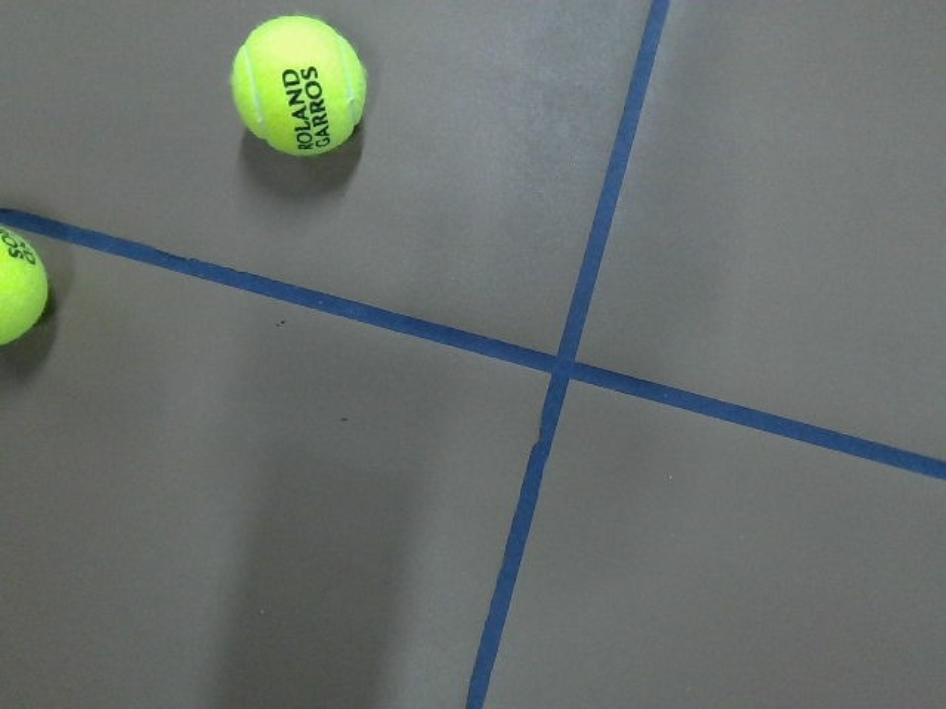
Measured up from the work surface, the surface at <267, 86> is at 61 mm.
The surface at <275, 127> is 48 mm above the work surface.
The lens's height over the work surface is 380 mm.
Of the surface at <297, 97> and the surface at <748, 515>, the surface at <748, 515> is lower.
